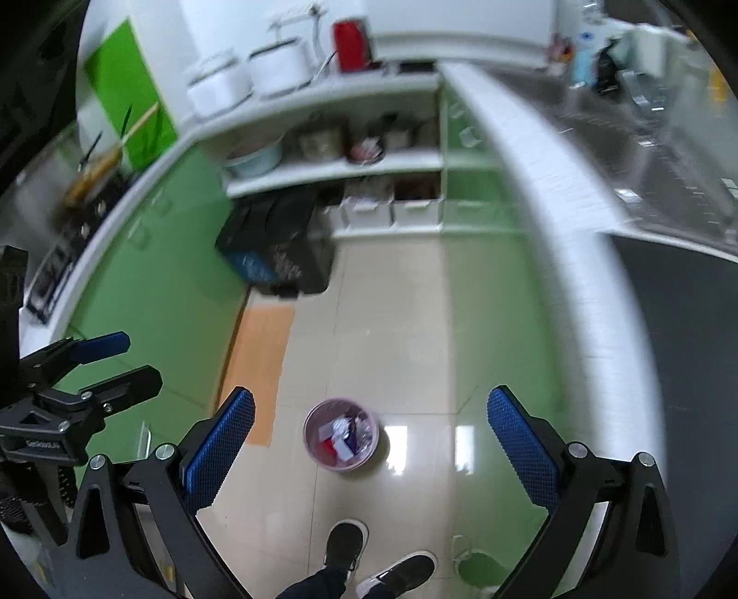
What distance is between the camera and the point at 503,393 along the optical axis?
10.3 cm

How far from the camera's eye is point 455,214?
78.6 cm

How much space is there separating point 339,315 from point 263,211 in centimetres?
53.0

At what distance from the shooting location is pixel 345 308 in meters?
1.17

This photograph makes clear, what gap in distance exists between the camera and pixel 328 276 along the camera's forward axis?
4.129ft

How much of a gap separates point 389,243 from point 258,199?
2.111ft

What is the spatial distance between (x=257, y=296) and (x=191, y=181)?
634 millimetres

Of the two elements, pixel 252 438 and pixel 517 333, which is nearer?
pixel 517 333

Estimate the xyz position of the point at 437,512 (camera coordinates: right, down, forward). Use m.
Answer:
(0.206, 0.629, 0.715)

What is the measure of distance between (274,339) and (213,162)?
2.655 ft

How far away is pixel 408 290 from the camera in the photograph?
1.17 meters

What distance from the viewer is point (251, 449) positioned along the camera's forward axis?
90.8cm

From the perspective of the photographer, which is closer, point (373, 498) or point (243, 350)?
point (373, 498)

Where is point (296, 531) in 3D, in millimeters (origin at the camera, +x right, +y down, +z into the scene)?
(-256, 746, 730)

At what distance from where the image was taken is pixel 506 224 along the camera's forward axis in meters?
0.29

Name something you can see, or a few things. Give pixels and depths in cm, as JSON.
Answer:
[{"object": "bin", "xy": [342, 434], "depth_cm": 83.8}]

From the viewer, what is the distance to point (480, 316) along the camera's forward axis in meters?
0.50

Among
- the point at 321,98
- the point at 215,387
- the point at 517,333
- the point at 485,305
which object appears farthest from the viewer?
the point at 215,387
